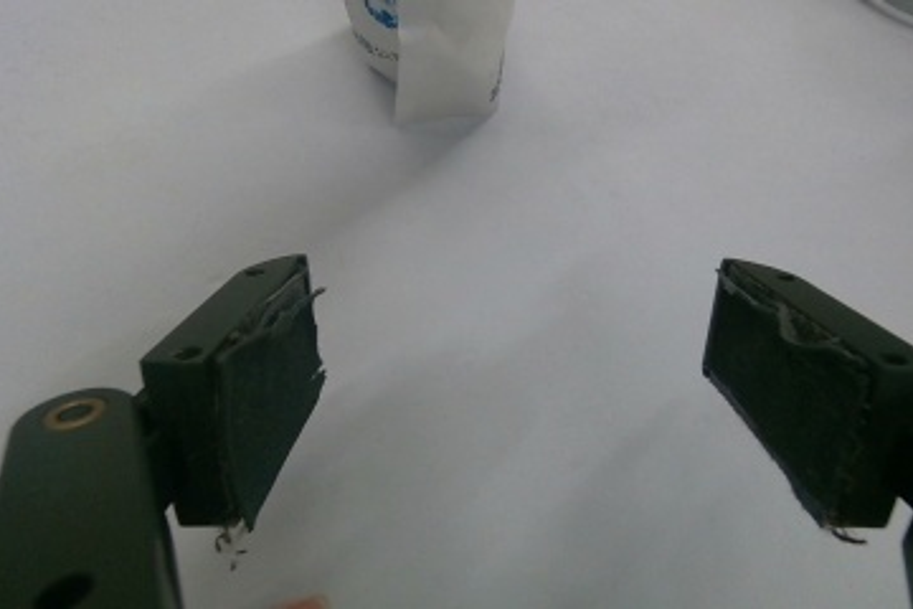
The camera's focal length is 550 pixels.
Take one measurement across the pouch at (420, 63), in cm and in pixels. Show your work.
Physical span ≈ 4.1 cm
Endpoints: (366, 63), (503, 63)
Apparent span = 503 - 366 = 137 px
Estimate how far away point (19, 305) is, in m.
0.123
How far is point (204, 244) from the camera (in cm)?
13.7
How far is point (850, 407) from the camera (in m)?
0.071
